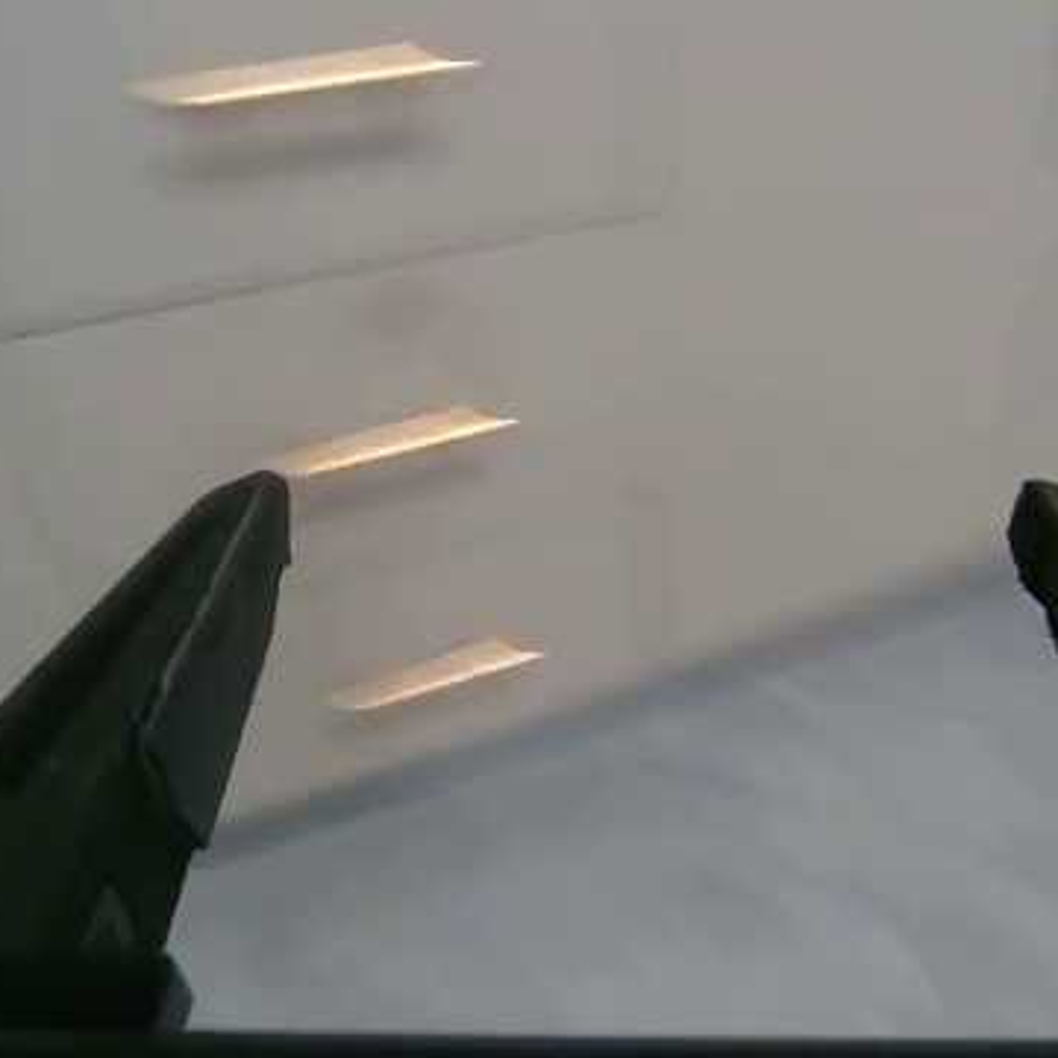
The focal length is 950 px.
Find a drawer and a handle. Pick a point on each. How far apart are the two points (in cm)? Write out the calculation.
Drawer: at (92, 204), depth ≈ 48.8 cm
Handle: at (307, 74), depth ≈ 49.1 cm
Gap across the image ≈ 13.0 cm
Depth gap = 49.1 − 48.8 = 0.3 cm
Total distance = √(gap across the image² + depth gap²) = √(13.0² + 0.3²) = 13.0 cm
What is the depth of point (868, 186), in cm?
66.8
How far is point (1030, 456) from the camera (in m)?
0.917
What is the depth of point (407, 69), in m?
0.506
